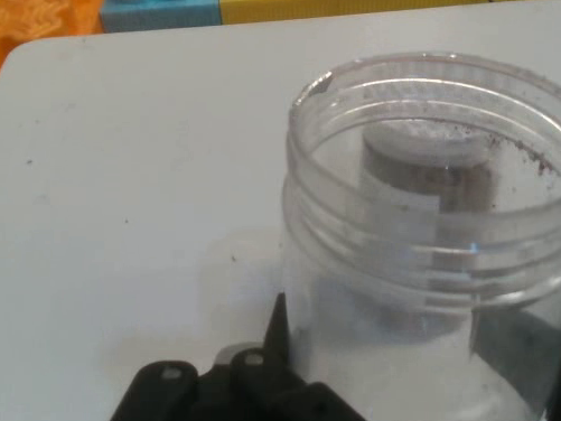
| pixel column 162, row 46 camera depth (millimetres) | 557 |
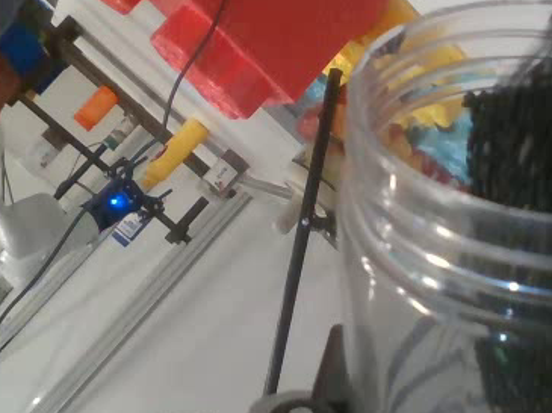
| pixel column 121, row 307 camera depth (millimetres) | 2623 |
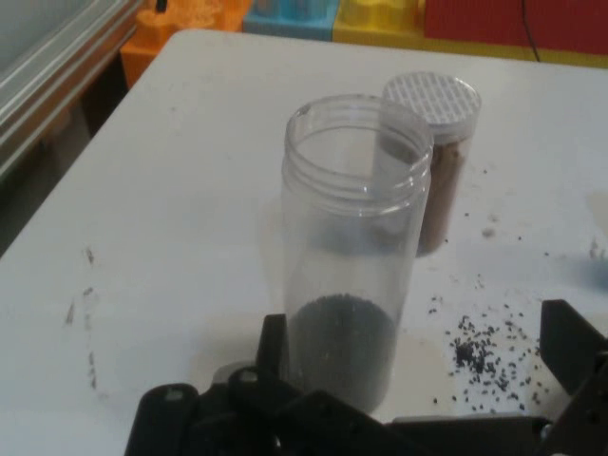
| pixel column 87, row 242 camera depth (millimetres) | 428 |
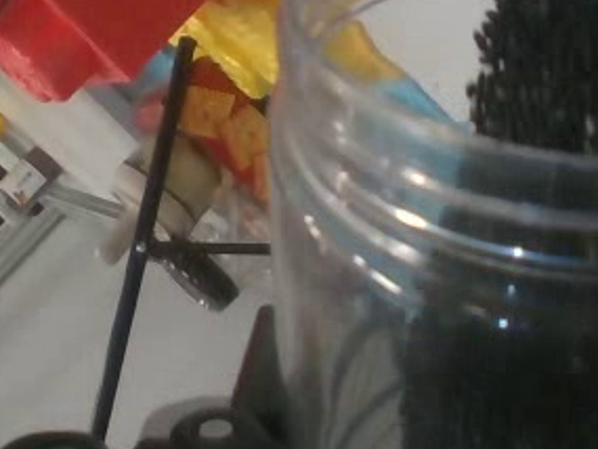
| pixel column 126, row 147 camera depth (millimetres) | 1397 |
